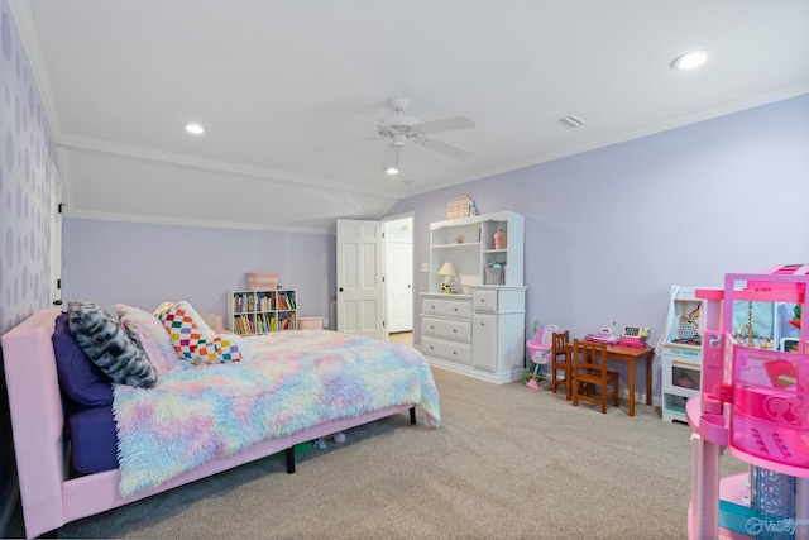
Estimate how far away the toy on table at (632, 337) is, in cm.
338.7
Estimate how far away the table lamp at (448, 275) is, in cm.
499.6
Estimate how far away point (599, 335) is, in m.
3.578
